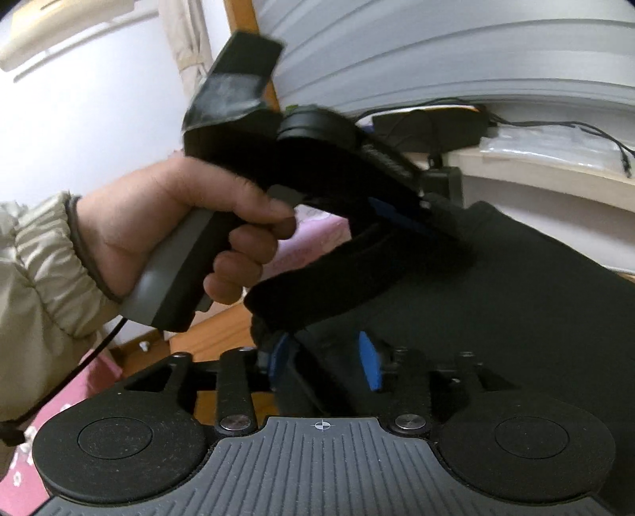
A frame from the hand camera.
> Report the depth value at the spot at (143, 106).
51.0 in, roughly.
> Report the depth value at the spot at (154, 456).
1.7 in, roughly.
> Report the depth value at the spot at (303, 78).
26.0 in, roughly.
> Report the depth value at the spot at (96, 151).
50.1 in, roughly.
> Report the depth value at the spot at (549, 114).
9.6 in, roughly.
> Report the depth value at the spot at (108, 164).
52.9 in, roughly.
